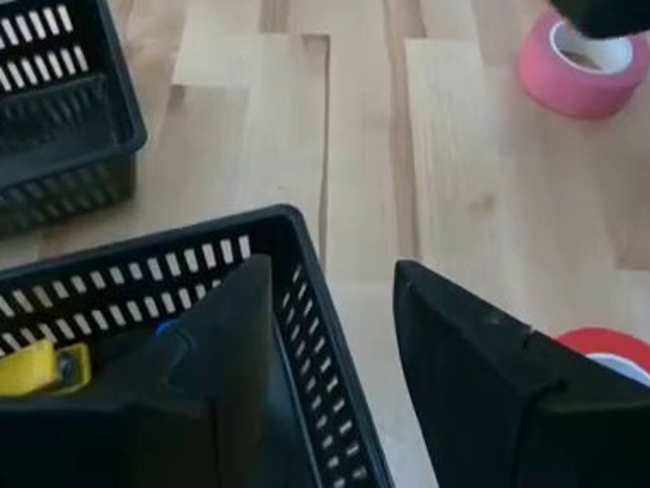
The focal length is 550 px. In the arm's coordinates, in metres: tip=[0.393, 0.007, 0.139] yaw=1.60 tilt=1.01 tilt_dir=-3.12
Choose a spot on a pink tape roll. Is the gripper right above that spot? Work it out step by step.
Pink tape roll: at (582, 75)
Spot straight below the gripper: (313, 433)
Gap right in the picture ≈ 0.141 m
Gap up in the picture ≈ 0.163 m
Picture right, in the arm's axes = (cos(yaw), sin(yaw)) = (cos(1.60), sin(1.60)) = (-0.029, 1.000)
Picture up, in the arm's axes = (-sin(yaw), cos(yaw)) = (-1.000, -0.029)
Move = gap right * picture right + gap up * picture up = 0.141 * (-0.029, 1.000) + 0.163 * (-1.000, -0.029) = (-0.167, 0.136) m
Target = tip + move = (0.393, 0.007) + (-0.167, 0.136) = (0.226, 0.143) m
Distance to move = sqrt((-0.167)^2 + 0.136^2) = 0.215 m
Lined up (within 0.02 m)? 0.215 >= 0.02, so no
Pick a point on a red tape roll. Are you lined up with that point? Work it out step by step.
Red tape roll: at (606, 345)
Spot straight below the gripper: (313, 433)
Gap right in the picture ≈ 0.113 m
Gap up in the picture ≈ 0.029 m
Picture right, in the arm's axes = (cos(yaw), sin(yaw)) = (cos(1.60), sin(1.60)) = (-0.029, 1.000)
Picture up, in the arm's axes = (-sin(yaw), cos(yaw)) = (-1.000, -0.029)
Move = gap right * picture right + gap up * picture up = 0.113 * (-0.029, 1.000) + 0.029 * (-1.000, -0.029) = (-0.032, 0.112) m
Target = tip + move = (0.393, 0.007) + (-0.032, 0.112) = (0.361, 0.119) m
Distance to move = sqrt((-0.032)^2 + 0.112^2) = 0.116 m
Lined up (within 0.02 m)? 0.116 >= 0.02, so no
